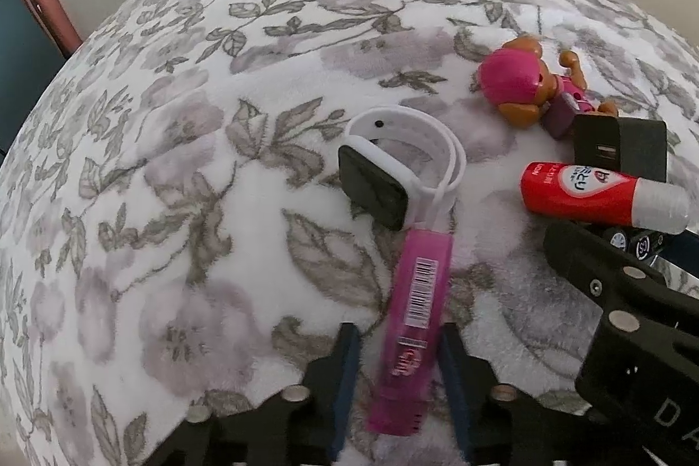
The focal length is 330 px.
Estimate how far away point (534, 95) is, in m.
0.135
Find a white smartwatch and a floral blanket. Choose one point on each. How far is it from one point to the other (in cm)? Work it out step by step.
White smartwatch: pixel (374, 180), depth: about 11.7 cm
Floral blanket: pixel (171, 247), depth: about 13.7 cm
Difference across the image: about 10.8 cm
Depth difference = 13.7 - 11.7 = 2.0 cm
Straight-line distance = sqrt(difference across the image^2 + depth difference^2) = sqrt(10.8^2 + 2.0^2) = 11.0 cm
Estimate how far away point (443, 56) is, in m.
0.170
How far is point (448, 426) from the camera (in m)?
0.113
